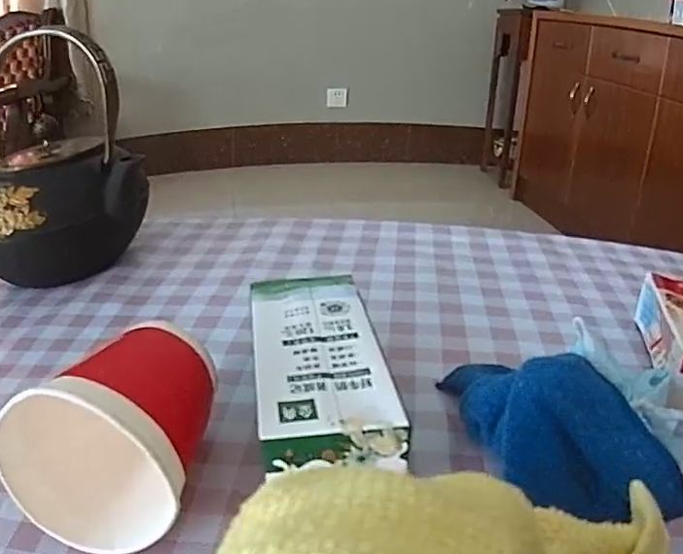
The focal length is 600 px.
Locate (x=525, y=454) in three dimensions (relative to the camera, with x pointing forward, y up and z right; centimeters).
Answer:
(19.3, -6.0, 6.4)

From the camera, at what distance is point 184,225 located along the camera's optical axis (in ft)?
1.701

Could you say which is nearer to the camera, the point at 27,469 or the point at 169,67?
the point at 27,469

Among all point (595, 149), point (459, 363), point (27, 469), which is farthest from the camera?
point (595, 149)

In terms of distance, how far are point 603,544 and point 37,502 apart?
7.56 inches

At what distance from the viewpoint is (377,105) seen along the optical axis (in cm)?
259.2

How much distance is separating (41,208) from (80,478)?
24.8 cm

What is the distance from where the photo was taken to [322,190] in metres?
2.264

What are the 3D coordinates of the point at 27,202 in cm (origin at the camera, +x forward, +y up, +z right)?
(36.9, 6.4, -21.2)

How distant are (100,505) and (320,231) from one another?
33.6 cm

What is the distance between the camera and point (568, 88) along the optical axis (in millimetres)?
1814

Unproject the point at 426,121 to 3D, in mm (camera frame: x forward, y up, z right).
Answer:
(2643, 726, 365)

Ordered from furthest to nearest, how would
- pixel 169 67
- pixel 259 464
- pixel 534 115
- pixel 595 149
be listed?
pixel 169 67, pixel 534 115, pixel 595 149, pixel 259 464

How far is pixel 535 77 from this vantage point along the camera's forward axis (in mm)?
2035

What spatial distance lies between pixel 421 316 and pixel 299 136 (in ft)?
7.700

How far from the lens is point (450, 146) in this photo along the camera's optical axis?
270.2 cm

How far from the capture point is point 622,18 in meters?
1.486

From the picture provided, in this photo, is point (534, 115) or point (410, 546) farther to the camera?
point (534, 115)

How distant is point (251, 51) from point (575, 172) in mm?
1412

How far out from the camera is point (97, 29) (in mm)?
2263

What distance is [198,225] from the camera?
0.520m

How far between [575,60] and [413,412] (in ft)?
6.001

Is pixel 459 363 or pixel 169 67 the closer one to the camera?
pixel 459 363
